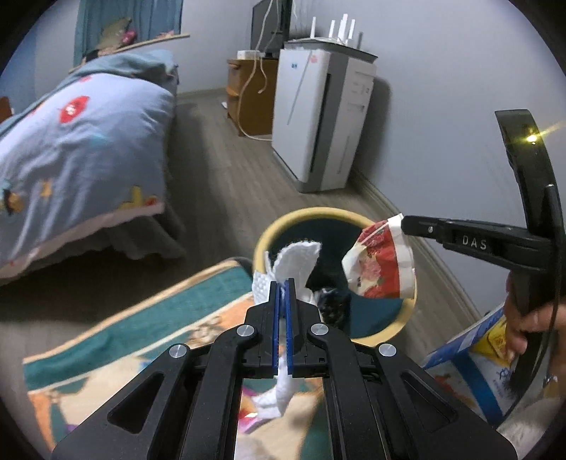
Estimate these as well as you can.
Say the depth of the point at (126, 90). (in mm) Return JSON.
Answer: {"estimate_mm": 259}
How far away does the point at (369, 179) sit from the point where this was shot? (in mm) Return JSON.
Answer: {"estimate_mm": 867}
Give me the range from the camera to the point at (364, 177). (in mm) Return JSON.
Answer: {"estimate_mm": 891}
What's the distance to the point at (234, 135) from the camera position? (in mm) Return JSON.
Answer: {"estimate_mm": 1264}
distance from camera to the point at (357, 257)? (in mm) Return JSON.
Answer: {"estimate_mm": 221}
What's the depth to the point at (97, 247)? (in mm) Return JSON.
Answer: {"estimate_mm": 388}
